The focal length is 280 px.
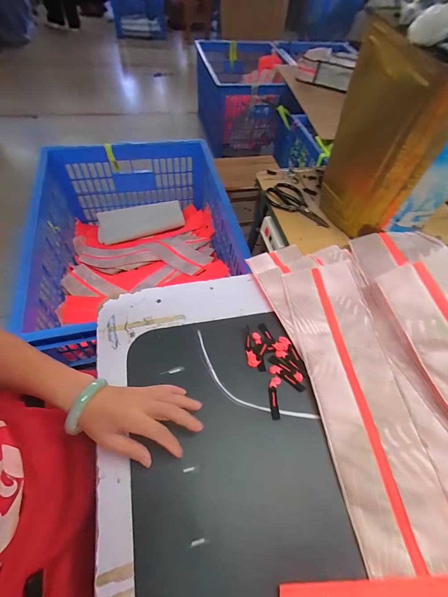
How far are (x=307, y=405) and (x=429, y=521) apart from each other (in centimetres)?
19.0

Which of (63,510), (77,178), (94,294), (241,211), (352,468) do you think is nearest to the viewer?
(63,510)

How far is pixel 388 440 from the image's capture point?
40.6cm

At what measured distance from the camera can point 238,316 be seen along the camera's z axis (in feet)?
1.724

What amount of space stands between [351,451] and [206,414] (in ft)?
0.700

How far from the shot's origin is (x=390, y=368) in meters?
0.441

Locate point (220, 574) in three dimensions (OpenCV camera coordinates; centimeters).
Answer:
(-0.4, 32.3, 33.3)

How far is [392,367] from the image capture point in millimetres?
441

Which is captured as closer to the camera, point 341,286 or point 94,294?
point 341,286

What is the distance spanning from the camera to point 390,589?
0.308m

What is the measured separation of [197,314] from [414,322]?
35.4 cm

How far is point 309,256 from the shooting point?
22.34 inches

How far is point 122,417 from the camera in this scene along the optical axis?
348mm

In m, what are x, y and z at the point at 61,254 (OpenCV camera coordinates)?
(-0.565, -0.151, 0.986)

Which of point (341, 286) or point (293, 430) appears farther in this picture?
point (341, 286)

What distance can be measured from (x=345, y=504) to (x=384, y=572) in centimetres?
7.1

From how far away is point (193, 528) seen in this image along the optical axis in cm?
35.4

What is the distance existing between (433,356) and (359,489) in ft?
0.707

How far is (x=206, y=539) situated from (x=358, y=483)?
8.36 inches

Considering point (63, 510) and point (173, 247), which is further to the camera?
point (173, 247)

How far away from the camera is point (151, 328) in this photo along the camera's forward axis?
1.637 ft

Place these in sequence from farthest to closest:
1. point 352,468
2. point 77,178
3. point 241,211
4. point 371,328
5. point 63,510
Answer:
point 241,211, point 77,178, point 371,328, point 352,468, point 63,510

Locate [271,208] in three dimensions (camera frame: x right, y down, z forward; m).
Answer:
(0.116, -0.218, 0.685)
